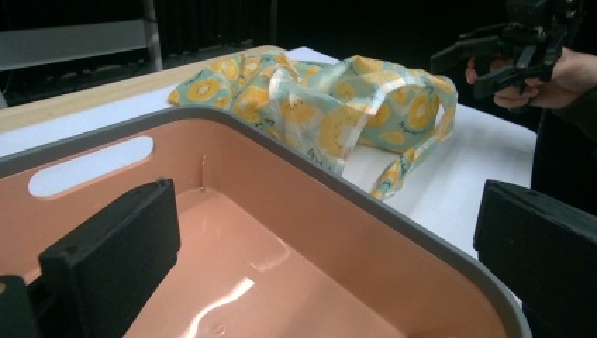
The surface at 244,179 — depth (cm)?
27.2 cm.
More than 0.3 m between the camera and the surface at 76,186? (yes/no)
No.
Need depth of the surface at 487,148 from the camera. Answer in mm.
465 mm.
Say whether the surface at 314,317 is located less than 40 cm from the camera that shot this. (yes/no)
Yes.
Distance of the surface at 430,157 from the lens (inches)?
16.5 in.
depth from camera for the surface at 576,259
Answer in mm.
60 mm.
